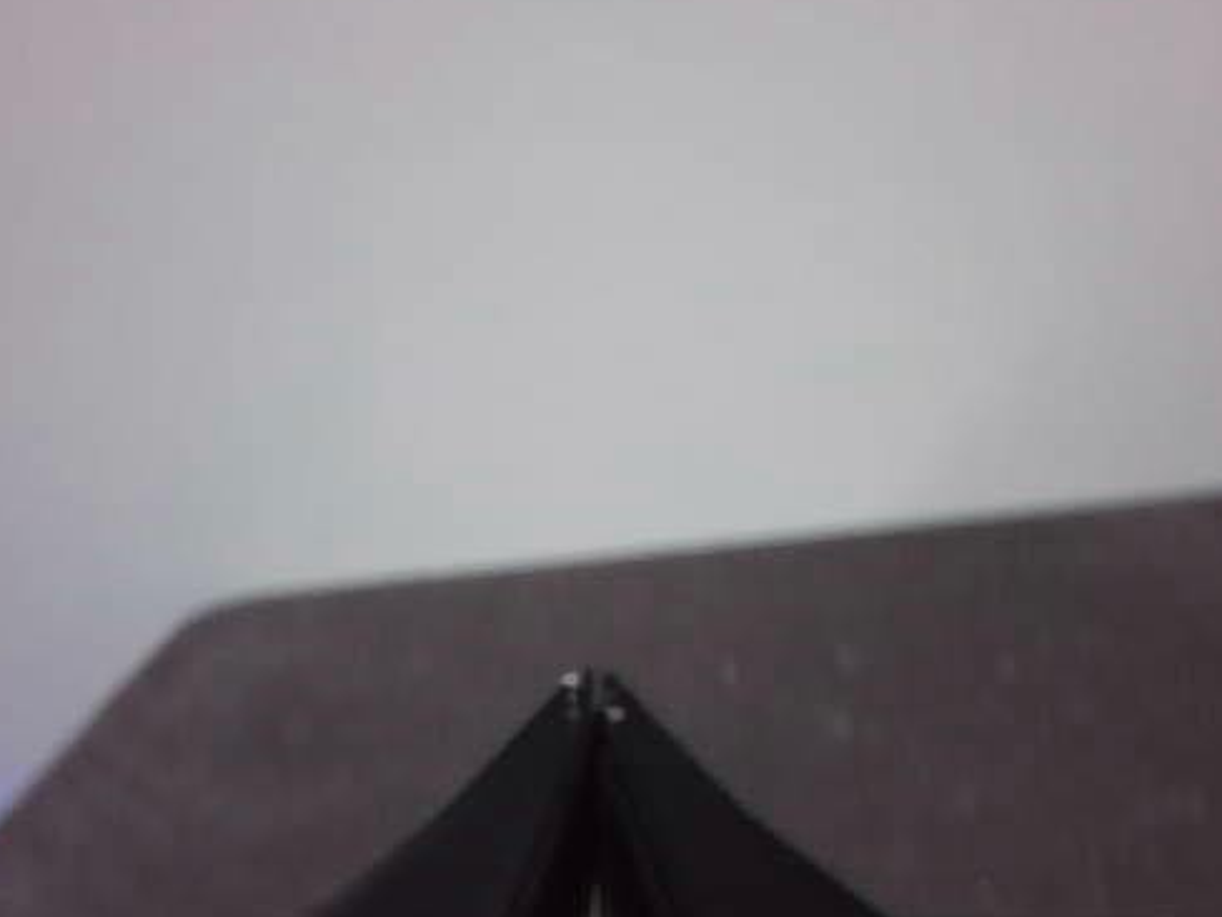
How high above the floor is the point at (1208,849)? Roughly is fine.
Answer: approximately 0 cm
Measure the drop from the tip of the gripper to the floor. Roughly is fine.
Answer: approximately 23 cm
